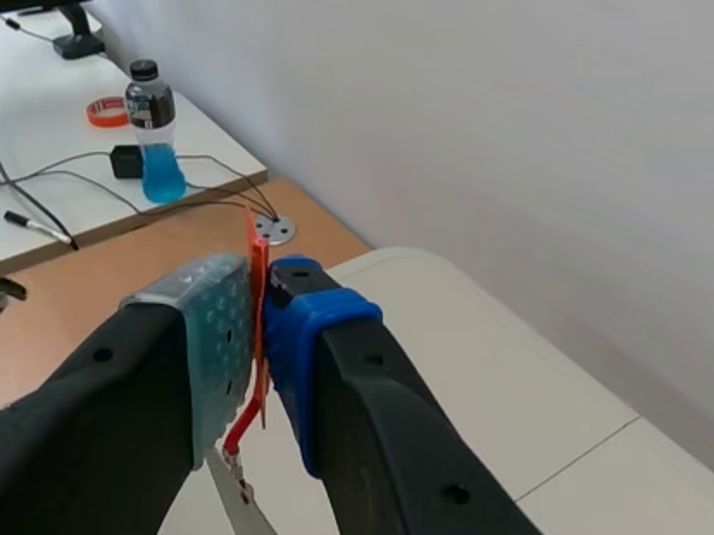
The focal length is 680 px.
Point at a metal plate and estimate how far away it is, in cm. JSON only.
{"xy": [285, 221], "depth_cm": 105.6}
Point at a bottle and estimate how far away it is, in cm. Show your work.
Pixel: (150, 106)
Opposite edges: (143, 59), (164, 202)
Size in the image = √((164 − 143)² + (202 − 59)²) = 145 px
True size ≈ 22.6 cm
Depth = focal length × true size ÷ size in the image = 680 × 22.6 ÷ 145 = 106.0 cm
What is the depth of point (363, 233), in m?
1.020
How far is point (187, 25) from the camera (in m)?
1.282
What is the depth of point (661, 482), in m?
0.469
